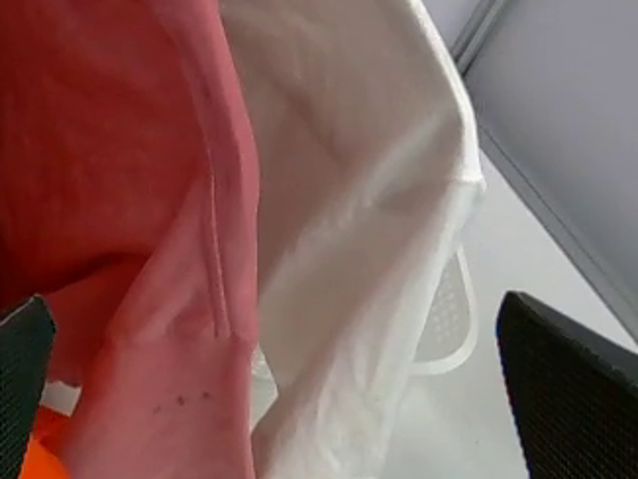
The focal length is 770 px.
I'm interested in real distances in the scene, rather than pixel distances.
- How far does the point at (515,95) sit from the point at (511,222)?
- Around 22.0 centimeters.
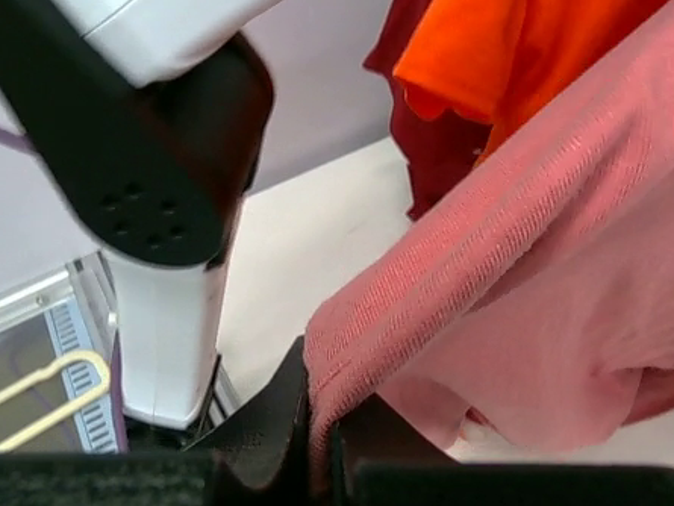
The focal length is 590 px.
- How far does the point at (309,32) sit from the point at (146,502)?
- Around 70.3 centimeters.
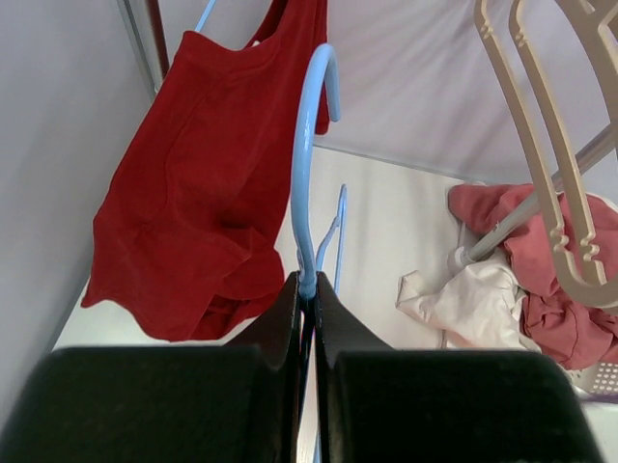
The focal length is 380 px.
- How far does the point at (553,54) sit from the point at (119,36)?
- Around 64.6 centimeters.
